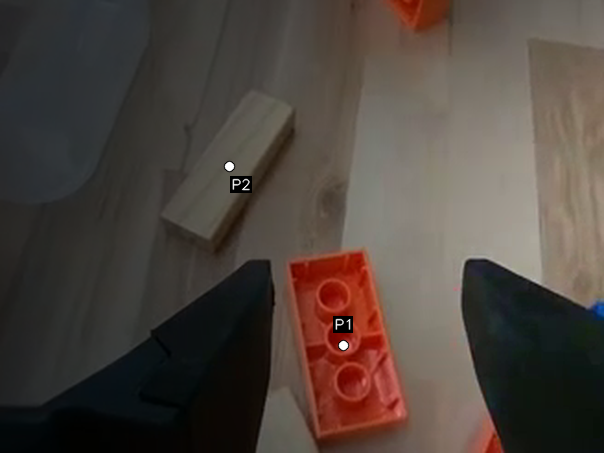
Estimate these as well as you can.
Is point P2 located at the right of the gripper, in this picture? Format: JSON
{"answer": false}
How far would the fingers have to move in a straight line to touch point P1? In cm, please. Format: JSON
{"answer_cm": 12.0}
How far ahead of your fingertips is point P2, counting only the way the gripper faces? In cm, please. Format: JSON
{"answer_cm": 15.0}
